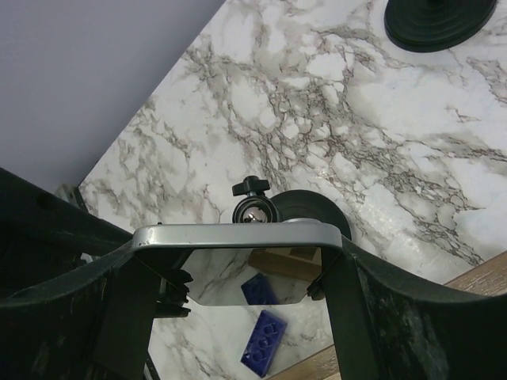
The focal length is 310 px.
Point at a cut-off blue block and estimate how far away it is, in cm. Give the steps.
Position in the image: (264, 340)
Opposite edges: (249, 338), (276, 349)
Size in the image = sqrt((276 - 249)^2 + (349 - 338)^2) = 29 px
Actual size ≈ 3.3 cm
Distance from the camera = focal length * actual size / size in the image = 310 * 3.3 / 29 = 35.3 cm
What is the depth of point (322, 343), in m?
0.33
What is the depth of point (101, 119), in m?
0.60
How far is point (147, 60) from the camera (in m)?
0.58
